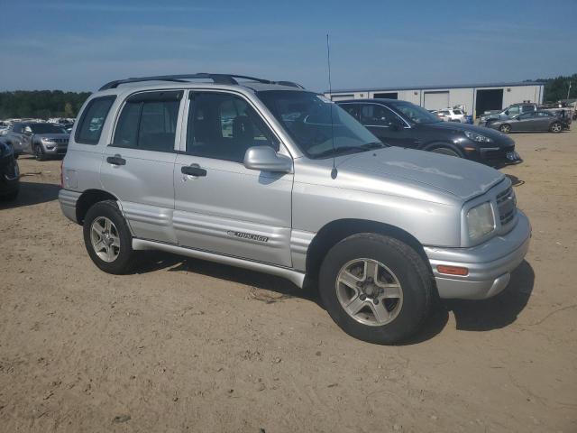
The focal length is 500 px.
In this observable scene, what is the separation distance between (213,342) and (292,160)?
1.53 meters

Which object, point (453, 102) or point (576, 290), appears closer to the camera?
point (576, 290)

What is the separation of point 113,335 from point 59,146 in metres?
16.0

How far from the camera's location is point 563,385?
3102 millimetres

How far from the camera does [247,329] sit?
400 cm

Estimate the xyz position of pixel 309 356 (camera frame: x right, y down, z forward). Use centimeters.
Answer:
(15, 100, 355)

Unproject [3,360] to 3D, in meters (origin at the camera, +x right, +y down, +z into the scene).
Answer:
(-2.07, 1.04, 3.60)

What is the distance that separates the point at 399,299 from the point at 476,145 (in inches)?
249

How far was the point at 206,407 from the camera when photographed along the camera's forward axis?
9.82 feet

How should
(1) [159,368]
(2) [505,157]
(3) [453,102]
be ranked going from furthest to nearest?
(3) [453,102], (2) [505,157], (1) [159,368]

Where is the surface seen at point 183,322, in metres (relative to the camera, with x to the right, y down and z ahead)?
(-0.88, 0.89, 4.15)

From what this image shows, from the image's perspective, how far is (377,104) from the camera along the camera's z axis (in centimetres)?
966

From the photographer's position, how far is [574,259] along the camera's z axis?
5316mm

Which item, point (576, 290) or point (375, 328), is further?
point (576, 290)

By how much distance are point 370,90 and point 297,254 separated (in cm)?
5143

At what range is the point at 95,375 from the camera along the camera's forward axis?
336 cm

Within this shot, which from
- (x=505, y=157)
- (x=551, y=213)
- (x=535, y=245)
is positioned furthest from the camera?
(x=505, y=157)

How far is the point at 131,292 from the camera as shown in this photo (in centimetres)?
482

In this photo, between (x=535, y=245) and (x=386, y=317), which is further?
(x=535, y=245)

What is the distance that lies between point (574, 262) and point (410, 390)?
10.3ft

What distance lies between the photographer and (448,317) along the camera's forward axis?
13.4 feet

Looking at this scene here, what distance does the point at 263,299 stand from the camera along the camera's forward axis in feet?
15.0

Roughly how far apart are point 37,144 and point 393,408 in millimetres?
18408
